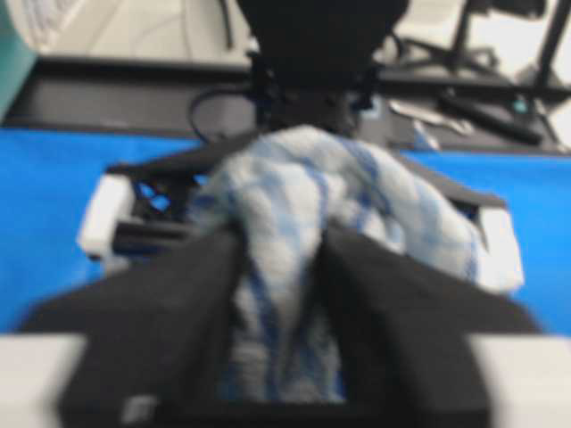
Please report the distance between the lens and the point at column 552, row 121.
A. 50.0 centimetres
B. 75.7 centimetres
B
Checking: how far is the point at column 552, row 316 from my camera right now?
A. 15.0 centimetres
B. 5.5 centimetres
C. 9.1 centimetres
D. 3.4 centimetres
C
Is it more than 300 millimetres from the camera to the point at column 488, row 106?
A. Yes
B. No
A
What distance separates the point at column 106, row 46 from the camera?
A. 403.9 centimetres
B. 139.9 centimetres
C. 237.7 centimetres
C
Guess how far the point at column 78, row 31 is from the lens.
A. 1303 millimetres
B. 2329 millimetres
B
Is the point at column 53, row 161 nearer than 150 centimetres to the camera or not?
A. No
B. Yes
B
